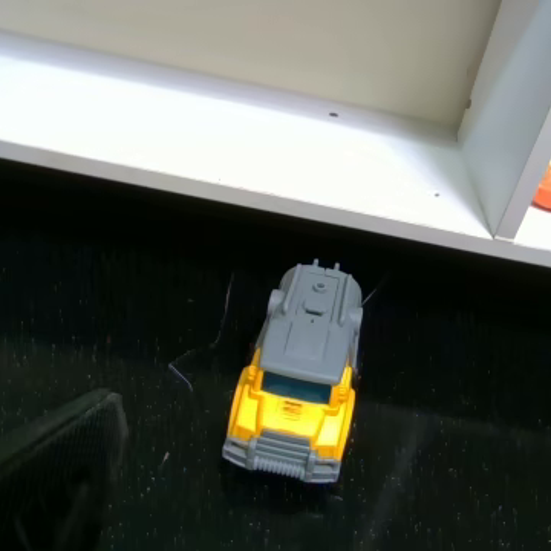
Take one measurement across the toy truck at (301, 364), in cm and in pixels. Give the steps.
Real size ≈ 10.6 cm
Edge pixels: (278, 474), (323, 269)
Size in pixels = √((323 − 278)² + (474 − 269)²) = 210 px
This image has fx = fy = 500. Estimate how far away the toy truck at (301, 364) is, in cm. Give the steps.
Depth = focal length × real size ÷ size in pixels = 500 × 10.6 ÷ 210 = 25.2 cm
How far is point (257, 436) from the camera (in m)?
0.226
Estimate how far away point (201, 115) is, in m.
0.363
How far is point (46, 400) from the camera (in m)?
0.263
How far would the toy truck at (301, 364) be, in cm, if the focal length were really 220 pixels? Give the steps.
Depth = focal length × real size ÷ size in pixels = 220 × 10.6 ÷ 210 = 11.1 cm
